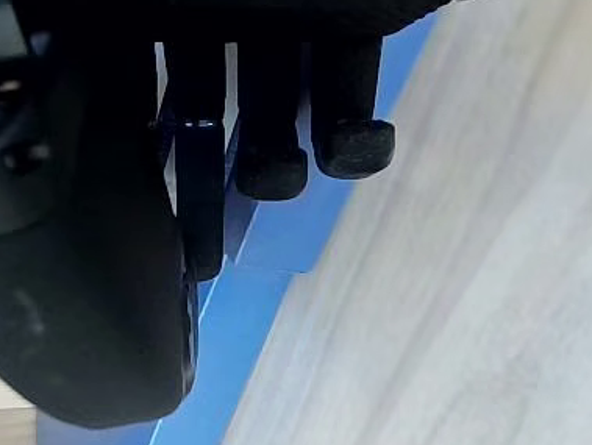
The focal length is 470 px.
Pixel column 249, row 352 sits 0.17 m from the camera.
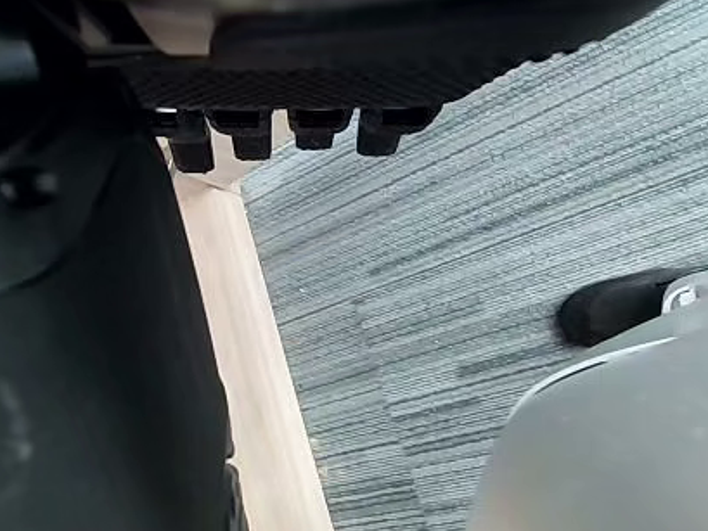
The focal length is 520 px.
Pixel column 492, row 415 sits 0.57 m from the camera.
